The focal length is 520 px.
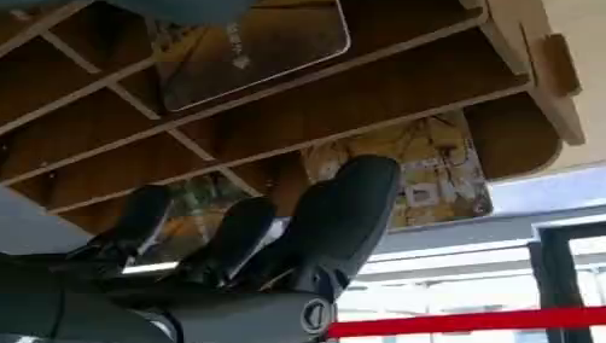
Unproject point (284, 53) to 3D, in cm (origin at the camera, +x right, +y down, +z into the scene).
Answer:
(-0.5, -3.1, 13.9)

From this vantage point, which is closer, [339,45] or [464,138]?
[339,45]

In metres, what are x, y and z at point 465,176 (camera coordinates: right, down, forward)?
(0.052, 0.002, 0.180)

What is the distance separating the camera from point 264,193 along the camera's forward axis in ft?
0.660

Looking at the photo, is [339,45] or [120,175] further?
[120,175]

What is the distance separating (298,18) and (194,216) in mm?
100

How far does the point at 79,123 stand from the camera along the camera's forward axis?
0.199 meters

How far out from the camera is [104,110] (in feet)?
0.637

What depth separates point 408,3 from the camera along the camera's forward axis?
156 mm

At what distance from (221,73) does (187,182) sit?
74 mm

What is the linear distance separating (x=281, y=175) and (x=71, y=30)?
9.2 centimetres

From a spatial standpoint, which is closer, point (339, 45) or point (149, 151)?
point (339, 45)

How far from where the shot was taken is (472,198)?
178 millimetres

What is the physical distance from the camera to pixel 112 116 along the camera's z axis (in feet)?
0.625

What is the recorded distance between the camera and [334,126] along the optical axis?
0.178 m

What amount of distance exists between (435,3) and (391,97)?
3.3 cm

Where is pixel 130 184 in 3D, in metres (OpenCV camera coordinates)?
(-0.070, 0.005, 0.205)

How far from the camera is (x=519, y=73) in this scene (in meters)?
0.160

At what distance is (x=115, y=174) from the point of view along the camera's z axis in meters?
0.210

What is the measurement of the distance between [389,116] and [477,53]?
0.104 ft
